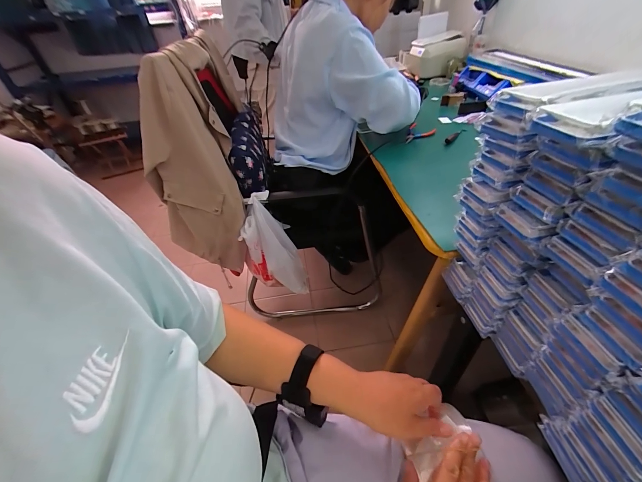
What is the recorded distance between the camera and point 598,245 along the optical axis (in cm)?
23.4

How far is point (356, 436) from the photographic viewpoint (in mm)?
353

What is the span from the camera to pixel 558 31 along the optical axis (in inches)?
38.53

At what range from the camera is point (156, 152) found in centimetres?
69.7

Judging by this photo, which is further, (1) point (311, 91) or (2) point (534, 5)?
(2) point (534, 5)

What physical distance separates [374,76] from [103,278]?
0.761 meters

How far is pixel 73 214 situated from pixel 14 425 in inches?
4.26

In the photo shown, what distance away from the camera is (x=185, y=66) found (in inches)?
29.15

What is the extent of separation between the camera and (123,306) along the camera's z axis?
0.510ft

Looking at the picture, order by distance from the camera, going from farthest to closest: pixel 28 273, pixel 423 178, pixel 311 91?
pixel 311 91 > pixel 423 178 > pixel 28 273

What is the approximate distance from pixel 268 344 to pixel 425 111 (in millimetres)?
1040

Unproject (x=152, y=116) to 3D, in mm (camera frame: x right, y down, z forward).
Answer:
(-391, -289, 646)

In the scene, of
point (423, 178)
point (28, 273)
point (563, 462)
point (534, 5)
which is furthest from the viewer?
point (534, 5)

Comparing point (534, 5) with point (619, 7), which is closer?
point (619, 7)

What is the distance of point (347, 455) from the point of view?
0.334 meters

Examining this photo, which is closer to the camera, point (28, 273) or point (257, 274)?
point (28, 273)

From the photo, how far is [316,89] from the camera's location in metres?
0.836

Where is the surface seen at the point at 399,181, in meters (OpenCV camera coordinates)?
(0.223, -0.168, 0.793)

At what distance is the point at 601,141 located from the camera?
206 mm

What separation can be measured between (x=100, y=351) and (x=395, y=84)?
767 mm

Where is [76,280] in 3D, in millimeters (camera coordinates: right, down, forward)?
(-127, 21, 145)

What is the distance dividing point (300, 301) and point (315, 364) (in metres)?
1.010

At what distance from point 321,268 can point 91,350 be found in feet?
3.881
